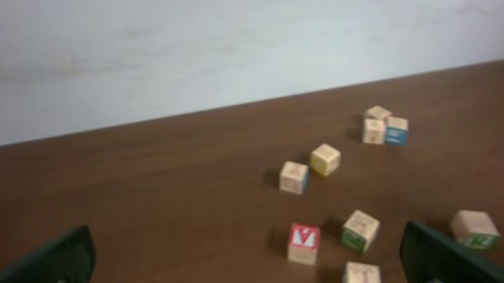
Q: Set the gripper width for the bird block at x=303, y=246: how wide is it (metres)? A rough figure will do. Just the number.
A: 0.03
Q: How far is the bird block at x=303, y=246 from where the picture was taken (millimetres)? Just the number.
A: 337
